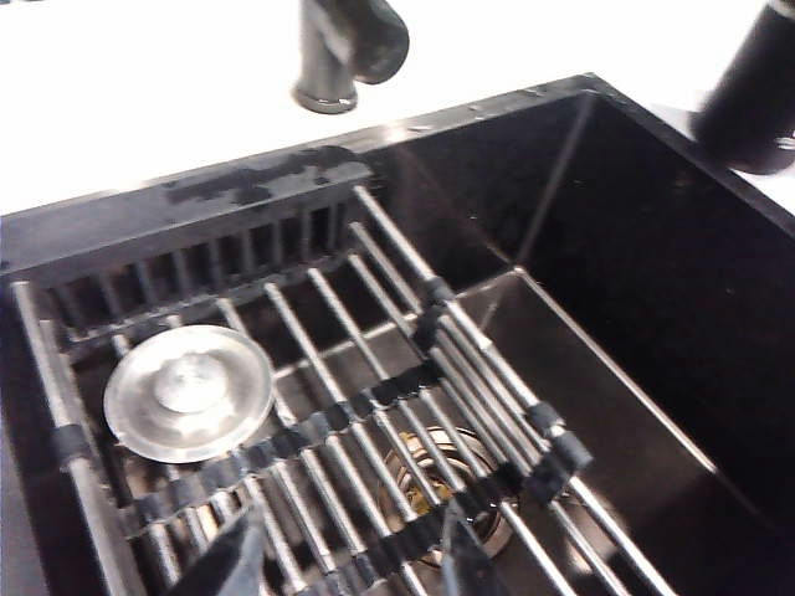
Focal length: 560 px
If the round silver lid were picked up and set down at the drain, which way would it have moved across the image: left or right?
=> right
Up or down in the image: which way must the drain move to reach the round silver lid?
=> up
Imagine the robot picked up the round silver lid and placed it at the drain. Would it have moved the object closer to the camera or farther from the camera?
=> farther
